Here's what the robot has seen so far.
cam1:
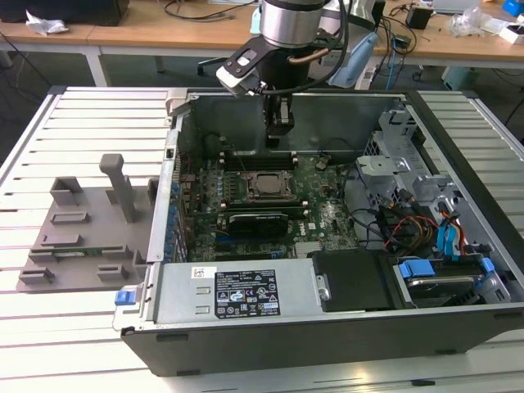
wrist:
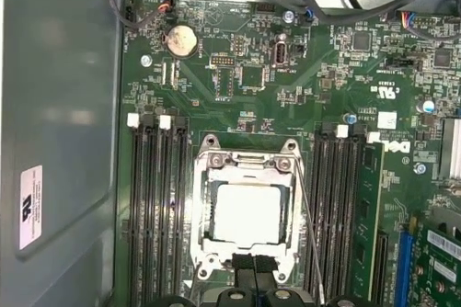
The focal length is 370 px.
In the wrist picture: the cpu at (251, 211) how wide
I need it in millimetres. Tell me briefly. Just about 46 mm.
